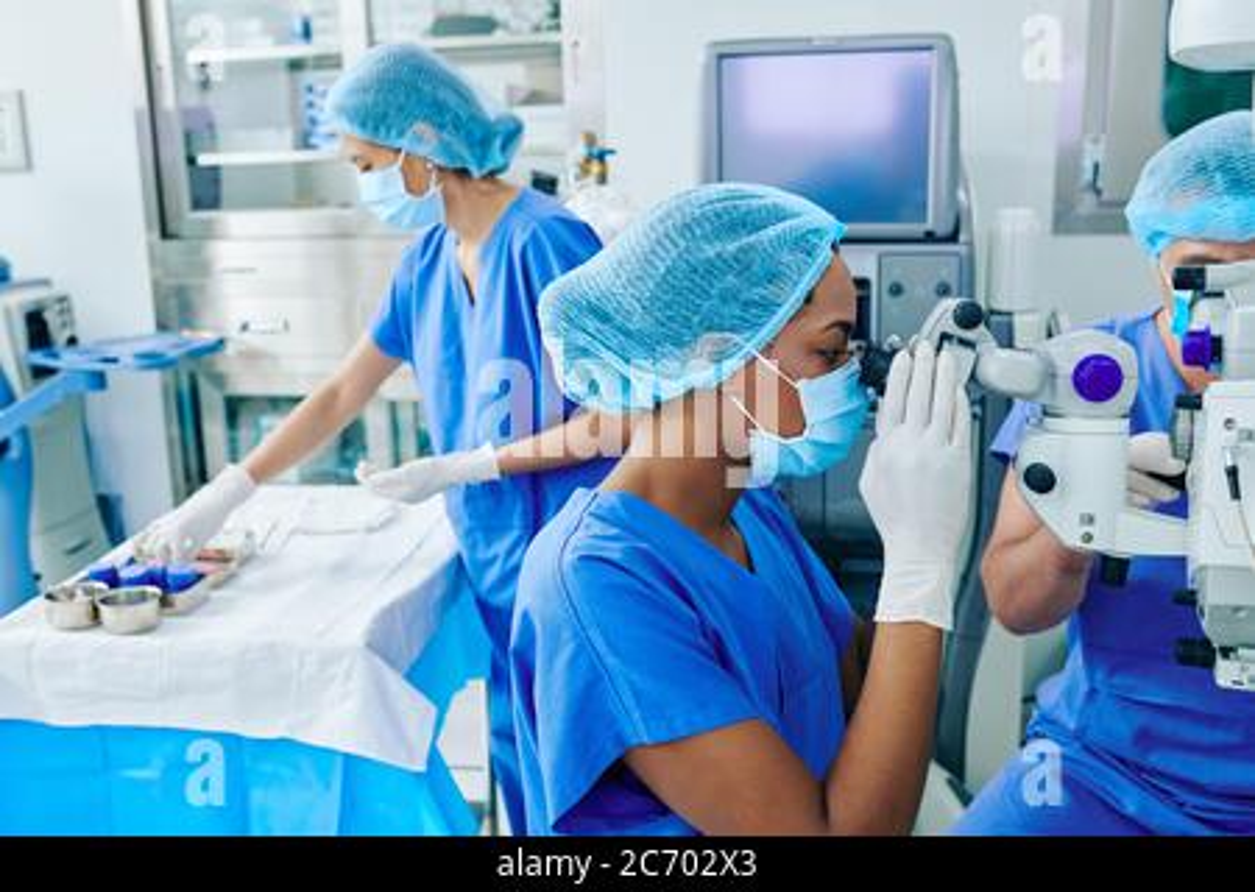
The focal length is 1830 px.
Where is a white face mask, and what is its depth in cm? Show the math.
Position in the image: (821, 430)
Edges: (751, 480), (860, 374)
Apparent size = sqrt((860 - 751)^2 + (480 - 374)^2) = 152 px
Actual size ≈ 14.2 cm
Depth = focal length * actual size / apparent size = 1830 * 14.2 / 152 = 171.0 cm
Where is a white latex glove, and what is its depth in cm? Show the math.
Position in the image: (921, 486)
Edges: (916, 620), (924, 344)
Apparent size = sqrt((924 - 916)^2 + (620 - 344)^2) = 276 px
Actual size ≈ 24.6 cm
Depth = focal length * actual size / apparent size = 1830 * 24.6 / 276 = 163.1 cm
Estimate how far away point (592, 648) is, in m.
1.558
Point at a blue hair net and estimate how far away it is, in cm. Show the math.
Position in the image: (684, 296)
Edges: (559, 372), (824, 213)
Apparent size = sqrt((824 - 559)^2 + (372 - 213)^2) = 309 px
Actual size ≈ 28.4 cm
Depth = focal length * actual size / apparent size = 1830 * 28.4 / 309 = 168.2 cm
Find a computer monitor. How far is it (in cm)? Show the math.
Position in the image: (843, 129)
Edges: (709, 85), (957, 165)
Apparent size = sqrt((957 - 709)^2 + (165 - 85)^2) = 261 px
Actual size ≈ 40.4 cm
Depth = focal length * actual size / apparent size = 1830 * 40.4 / 261 = 283.3 cm
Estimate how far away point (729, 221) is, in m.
1.672
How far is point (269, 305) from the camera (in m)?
3.694
